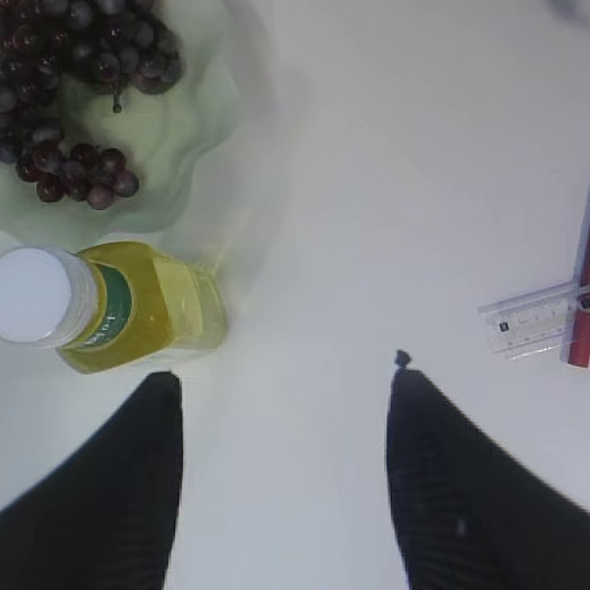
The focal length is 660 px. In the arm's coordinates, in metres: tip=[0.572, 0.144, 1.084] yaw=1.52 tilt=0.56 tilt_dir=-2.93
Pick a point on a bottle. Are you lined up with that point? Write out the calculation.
Bottle: at (116, 303)
Where the gripper would land: (354, 375)
Offset right in the picture ≈ -0.099 m
Offset up in the picture ≈ 0.034 m
Picture right, in the arm's axes = (cos(yaw), sin(yaw)) = (cos(1.52), sin(1.52)) = (0.051, 0.999)
Picture up, in the arm's axes = (-sin(yaw), cos(yaw)) = (-0.999, 0.051)
Move = offset right × picture right + offset up × picture up = -0.099 × (0.051, 0.999) + 0.034 × (-0.999, 0.051) = (-0.039, -0.097) m
Goal = tip + move = (0.572, 0.144) + (-0.039, -0.097) = (0.533, 0.047) m
Length of the move = √((-0.039)² + (-0.097)²) = 0.105 m
Lined up (within 0.02 m)? 0.105 ≥ 0.02, so no
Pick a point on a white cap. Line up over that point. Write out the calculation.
White cap: at (38, 290)
Where the gripper would land: (354, 375)
Offset right in the picture ≈ -0.114 m
Offset up in the picture ≈ 0.035 m
Picture right, in the arm's axes = (cos(yaw), sin(yaw)) = (cos(1.52), sin(1.52)) = (0.051, 0.999)
Picture up, in the arm's axes = (-sin(yaw), cos(yaw)) = (-0.999, 0.051)
Move = offset right × picture right + offset up × picture up = -0.114 × (0.051, 0.999) + 0.035 × (-0.999, 0.051) = (-0.041, -0.112) m
Goal = tip + move = (0.572, 0.144) + (-0.041, -0.112) = (0.531, 0.032) m
Length of the move = √((-0.041)² + (-0.112)²) = 0.119 m
Lined up already (within 0.02 m)? 0.119 ≥ 0.02, so no
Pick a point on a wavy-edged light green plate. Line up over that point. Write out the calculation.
Wavy-edged light green plate: at (170, 128)
Where the gripper would land: (354, 375)
Offset right in the picture ≈ -0.130 m
Offset up in the picture ≈ 0.173 m
Picture right, in the arm's axes = (cos(yaw), sin(yaw)) = (cos(1.52), sin(1.52)) = (0.051, 0.999)
Picture up, in the arm's axes = (-sin(yaw), cos(yaw)) = (-0.999, 0.051)
Move = offset right × picture right + offset up × picture up = -0.130 × (0.051, 0.999) + 0.173 × (-0.999, 0.051) = (-0.179, -0.121) m
Goal = tip + move = (0.572, 0.144) + (-0.179, -0.121) = (0.393, 0.023) m
Length of the move = √((-0.179)² + (-0.121)²) = 0.216 m
Lined up already (within 0.02 m)? 0.216 ≥ 0.02, so no
